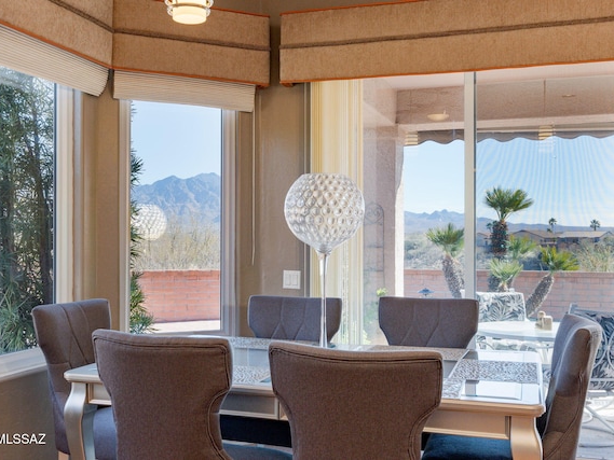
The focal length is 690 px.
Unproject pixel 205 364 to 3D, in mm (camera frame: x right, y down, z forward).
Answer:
(-270, 360, 1837)

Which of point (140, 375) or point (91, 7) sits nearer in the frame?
point (140, 375)

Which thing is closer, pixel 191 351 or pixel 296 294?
pixel 191 351

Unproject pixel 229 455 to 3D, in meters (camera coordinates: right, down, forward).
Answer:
(-0.24, 0.70, 2.15)

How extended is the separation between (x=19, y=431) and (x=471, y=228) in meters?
2.39

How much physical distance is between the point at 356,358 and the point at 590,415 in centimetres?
226

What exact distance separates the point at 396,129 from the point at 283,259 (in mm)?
964

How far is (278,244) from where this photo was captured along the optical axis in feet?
12.9

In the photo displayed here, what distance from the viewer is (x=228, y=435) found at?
3011 mm

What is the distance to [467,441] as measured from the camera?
7.76 ft

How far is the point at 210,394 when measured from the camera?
1872 millimetres

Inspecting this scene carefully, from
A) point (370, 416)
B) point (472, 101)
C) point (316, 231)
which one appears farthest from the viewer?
point (472, 101)

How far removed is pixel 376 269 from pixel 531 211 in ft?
2.90

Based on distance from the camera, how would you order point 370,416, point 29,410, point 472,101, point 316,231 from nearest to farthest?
point 370,416, point 316,231, point 29,410, point 472,101

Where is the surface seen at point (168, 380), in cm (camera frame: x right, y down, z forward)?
(-38, 41, 187)

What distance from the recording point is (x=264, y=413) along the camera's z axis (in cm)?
212

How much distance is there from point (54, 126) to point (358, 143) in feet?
5.29

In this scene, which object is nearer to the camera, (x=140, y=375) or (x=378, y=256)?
(x=140, y=375)

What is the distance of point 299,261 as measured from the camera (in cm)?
391

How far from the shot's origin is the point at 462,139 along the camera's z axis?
12.2ft

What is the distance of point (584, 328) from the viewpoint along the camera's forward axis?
2.04 meters

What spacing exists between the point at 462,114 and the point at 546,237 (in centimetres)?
78

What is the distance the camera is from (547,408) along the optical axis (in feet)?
7.36
